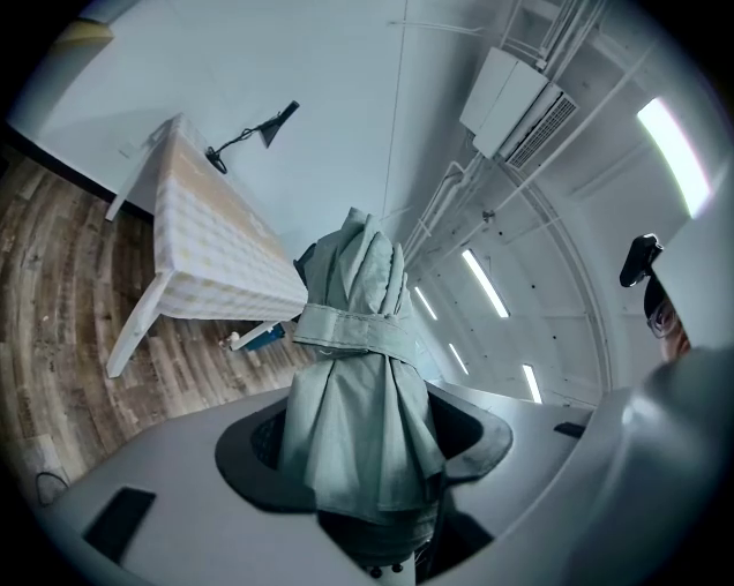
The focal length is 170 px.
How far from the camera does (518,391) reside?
10.782ft

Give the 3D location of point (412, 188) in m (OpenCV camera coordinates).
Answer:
(0.712, -1.642, 2.458)

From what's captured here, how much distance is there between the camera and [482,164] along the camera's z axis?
59.34 inches

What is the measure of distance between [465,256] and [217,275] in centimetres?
279.8

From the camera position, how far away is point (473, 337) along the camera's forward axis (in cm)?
473.7

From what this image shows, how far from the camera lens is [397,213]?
2.955 metres

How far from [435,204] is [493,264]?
1.664 m

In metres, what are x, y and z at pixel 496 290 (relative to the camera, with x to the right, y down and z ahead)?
(1.844, -0.047, 2.146)

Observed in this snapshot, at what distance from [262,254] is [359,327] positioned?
85.5cm

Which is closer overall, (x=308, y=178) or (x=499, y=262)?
(x=308, y=178)

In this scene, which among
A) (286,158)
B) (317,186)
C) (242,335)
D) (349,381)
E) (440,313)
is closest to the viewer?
(349,381)

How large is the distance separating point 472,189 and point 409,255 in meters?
2.105

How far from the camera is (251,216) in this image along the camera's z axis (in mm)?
851

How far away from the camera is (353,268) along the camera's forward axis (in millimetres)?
97

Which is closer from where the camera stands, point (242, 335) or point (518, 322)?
point (242, 335)

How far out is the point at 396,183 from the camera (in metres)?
2.169

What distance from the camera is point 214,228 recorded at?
0.433 m

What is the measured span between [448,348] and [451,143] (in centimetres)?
518.5

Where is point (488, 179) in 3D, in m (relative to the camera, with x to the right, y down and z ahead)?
(1.800, -1.697, 2.014)

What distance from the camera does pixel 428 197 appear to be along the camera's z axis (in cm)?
302.3

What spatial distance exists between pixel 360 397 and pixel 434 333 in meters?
5.594

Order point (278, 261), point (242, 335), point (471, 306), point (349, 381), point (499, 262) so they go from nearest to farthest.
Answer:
point (349, 381), point (278, 261), point (242, 335), point (499, 262), point (471, 306)

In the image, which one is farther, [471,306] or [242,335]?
[471,306]
